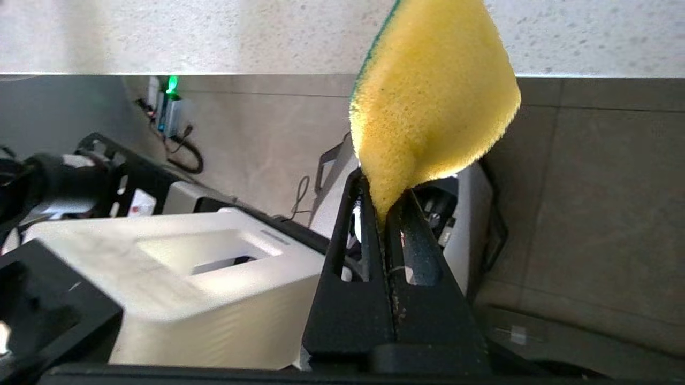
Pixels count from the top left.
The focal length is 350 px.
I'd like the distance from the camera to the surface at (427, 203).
99.8 cm.

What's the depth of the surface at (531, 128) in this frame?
98.8 cm.

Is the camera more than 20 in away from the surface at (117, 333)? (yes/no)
No.

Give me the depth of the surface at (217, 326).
22.2 cm.

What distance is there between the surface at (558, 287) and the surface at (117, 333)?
122.1 cm.

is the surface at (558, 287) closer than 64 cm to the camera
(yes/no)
No.

